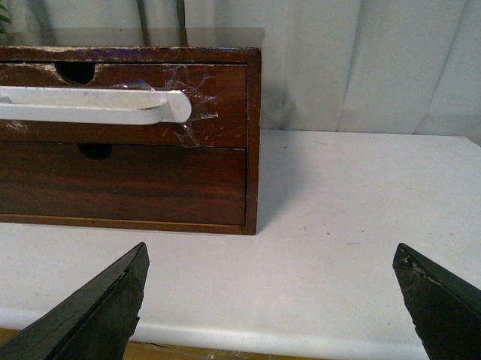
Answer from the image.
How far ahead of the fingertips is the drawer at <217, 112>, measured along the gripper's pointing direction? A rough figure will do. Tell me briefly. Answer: 204 mm more.
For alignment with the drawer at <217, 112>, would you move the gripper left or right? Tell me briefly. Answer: My answer: left.
